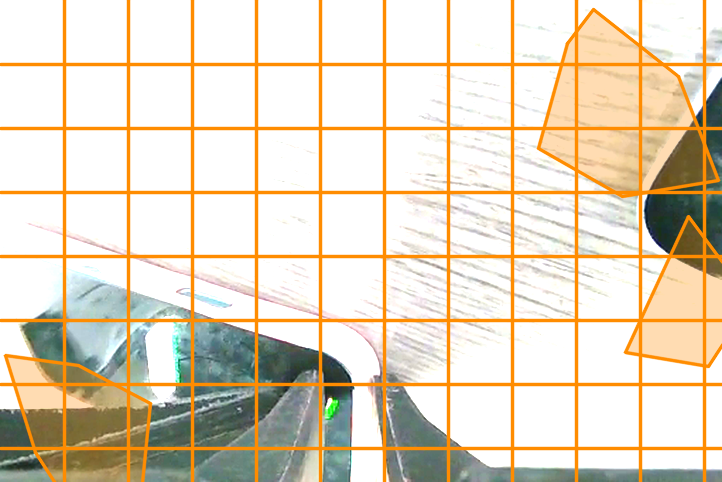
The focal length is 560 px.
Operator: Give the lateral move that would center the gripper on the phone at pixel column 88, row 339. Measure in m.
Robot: It comes to 0.087m left.
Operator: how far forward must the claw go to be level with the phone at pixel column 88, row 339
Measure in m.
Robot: Something like 0.030m.
